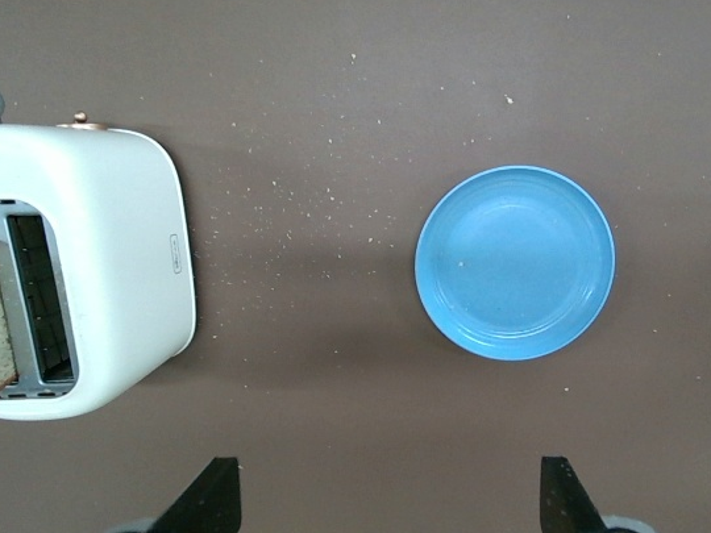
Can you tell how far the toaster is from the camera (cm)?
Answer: 38.2 cm or so.
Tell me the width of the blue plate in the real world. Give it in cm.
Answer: That'd be about 20.0 cm.
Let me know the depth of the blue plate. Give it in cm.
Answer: 52.3 cm, roughly.
